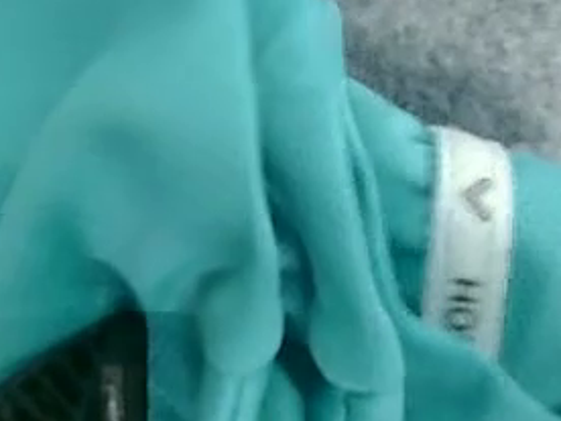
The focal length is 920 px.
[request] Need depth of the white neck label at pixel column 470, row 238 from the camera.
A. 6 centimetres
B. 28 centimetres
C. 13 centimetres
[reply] C
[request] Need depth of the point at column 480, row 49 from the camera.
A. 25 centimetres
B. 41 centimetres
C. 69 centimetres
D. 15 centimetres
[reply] D
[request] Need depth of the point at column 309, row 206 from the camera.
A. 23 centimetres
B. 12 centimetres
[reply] B
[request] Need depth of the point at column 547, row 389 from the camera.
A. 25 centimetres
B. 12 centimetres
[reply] B
